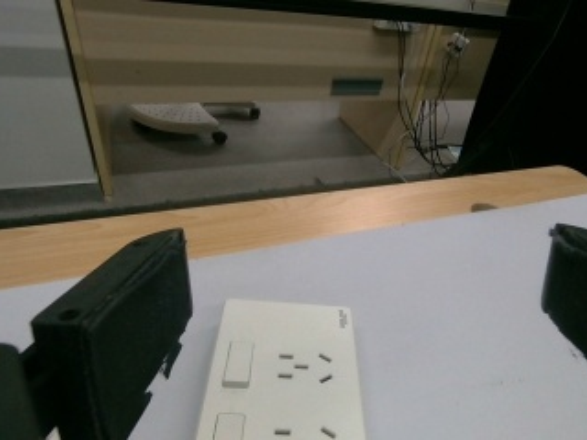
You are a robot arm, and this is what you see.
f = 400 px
Input: What depth would a depth sensor at the camera report for the surface at (15, 127) (cm)? Round it. Leave out the unit.
Output: 117
Input: Depth difference? the surface at (338, 220) vs. the surface at (321, 352). I need it in cm. Round it. Leave out the unit.
Output: 18
Input: checking depth order, the surface at (210, 312) or the surface at (327, 112) nearer the camera?
Output: surface at (210, 312)
